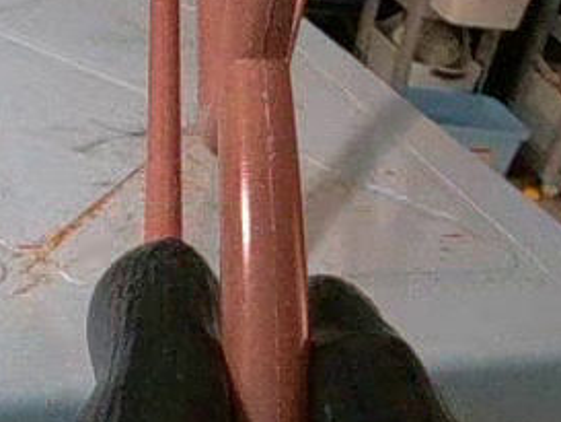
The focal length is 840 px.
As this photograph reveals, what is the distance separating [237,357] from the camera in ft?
0.246

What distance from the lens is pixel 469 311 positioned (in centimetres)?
19.7

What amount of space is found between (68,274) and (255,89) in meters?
0.096

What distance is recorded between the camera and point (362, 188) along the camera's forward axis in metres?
0.259

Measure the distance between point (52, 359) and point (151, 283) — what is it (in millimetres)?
73

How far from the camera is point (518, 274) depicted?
0.222m

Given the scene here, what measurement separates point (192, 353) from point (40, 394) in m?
0.076

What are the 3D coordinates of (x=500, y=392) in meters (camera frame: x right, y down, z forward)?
(0.047, 0.039, 0.184)

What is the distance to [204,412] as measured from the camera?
6.5 cm

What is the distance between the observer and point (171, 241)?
0.095 m

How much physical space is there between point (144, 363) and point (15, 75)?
0.757 ft

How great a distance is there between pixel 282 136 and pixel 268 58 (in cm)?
1.1

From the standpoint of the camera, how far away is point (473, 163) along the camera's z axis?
29.6 centimetres

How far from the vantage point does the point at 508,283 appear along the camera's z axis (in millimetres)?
215

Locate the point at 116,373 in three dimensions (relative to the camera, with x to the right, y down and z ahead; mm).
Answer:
(-14, 14, 70)

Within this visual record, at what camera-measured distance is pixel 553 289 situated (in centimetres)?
21.6

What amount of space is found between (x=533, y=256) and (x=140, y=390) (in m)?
0.183

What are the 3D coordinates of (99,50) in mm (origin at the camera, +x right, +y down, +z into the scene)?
(-68, -60, 317)
